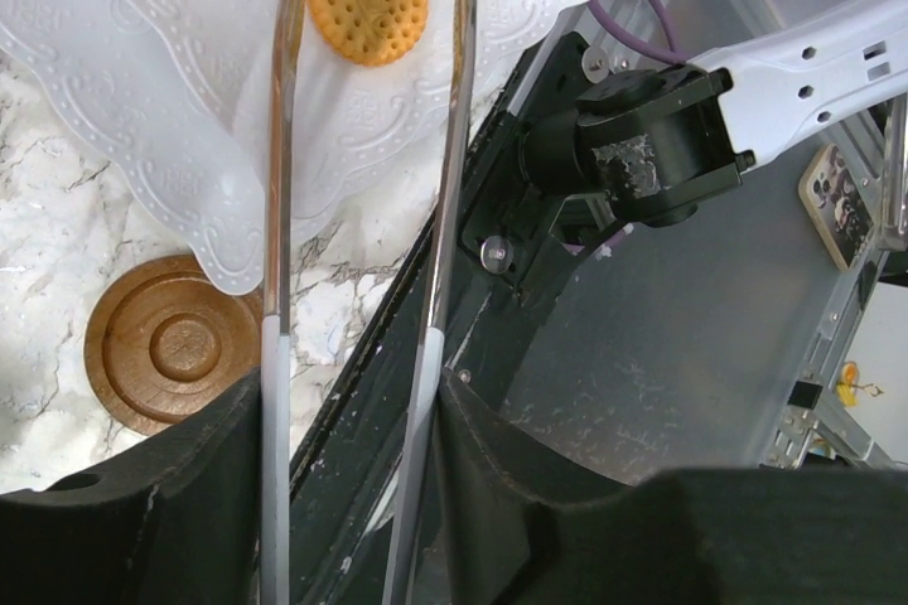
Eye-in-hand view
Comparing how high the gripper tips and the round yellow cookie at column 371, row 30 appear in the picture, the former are lower.
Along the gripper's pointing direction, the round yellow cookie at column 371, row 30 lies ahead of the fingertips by 0.133 meters.
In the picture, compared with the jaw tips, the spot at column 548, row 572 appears lower.
